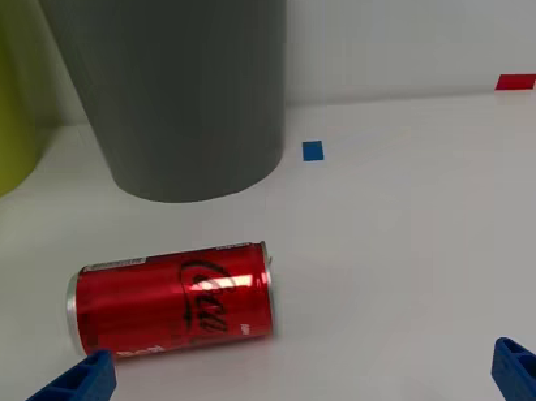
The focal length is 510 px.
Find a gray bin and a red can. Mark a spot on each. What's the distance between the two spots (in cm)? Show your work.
Gray bin: pixel (168, 22), depth ~ 32.8 cm
Red can: pixel (171, 297), depth ~ 26.1 cm
Offset across the image ~ 16.7 cm
Depth offset = 32.8 - 26.1 = 6.7 cm
Straight-line distance = sqrt(offset across the image**2 + depth offset**2) = sqrt(16.7**2 + 6.7**2) = 18.0 cm
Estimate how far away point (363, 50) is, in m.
0.532
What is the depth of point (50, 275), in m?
0.346
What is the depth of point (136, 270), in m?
0.269
